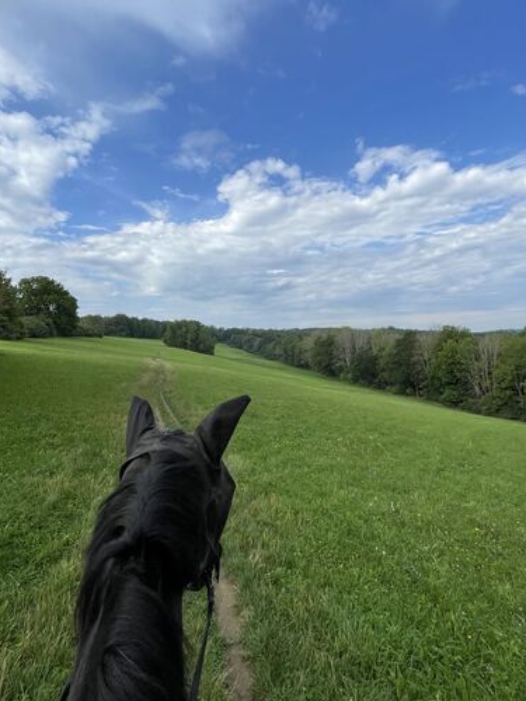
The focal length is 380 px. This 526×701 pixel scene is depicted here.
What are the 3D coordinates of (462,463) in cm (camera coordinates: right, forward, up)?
(657, 1290, -379)

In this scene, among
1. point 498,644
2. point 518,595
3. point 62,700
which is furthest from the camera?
point 518,595

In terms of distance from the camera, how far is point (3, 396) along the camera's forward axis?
580 inches

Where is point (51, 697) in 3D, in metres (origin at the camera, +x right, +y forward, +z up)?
(-1.49, 2.57, -2.45)

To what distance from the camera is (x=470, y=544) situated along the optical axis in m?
6.36

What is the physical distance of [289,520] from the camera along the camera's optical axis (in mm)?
6174

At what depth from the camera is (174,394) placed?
19737mm

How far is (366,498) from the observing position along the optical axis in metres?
7.88

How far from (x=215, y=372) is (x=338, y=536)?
3160 cm

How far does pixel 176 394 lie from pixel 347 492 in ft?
44.0

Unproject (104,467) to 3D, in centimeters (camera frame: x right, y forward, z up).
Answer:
(-340, 794, -253)

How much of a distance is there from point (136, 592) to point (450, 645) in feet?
12.7

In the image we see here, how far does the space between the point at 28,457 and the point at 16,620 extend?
5722 millimetres

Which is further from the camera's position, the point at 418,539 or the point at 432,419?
the point at 432,419

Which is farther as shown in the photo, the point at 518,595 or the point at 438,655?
the point at 518,595

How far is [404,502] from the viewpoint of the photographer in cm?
800

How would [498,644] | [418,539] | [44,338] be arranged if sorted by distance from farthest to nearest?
[44,338]
[418,539]
[498,644]

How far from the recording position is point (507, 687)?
3.08 meters

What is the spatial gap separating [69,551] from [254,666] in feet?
9.34

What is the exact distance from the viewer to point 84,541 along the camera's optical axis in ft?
16.0

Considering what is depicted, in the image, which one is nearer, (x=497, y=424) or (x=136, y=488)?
(x=136, y=488)

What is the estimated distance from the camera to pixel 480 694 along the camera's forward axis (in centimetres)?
305

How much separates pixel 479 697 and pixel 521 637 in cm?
129
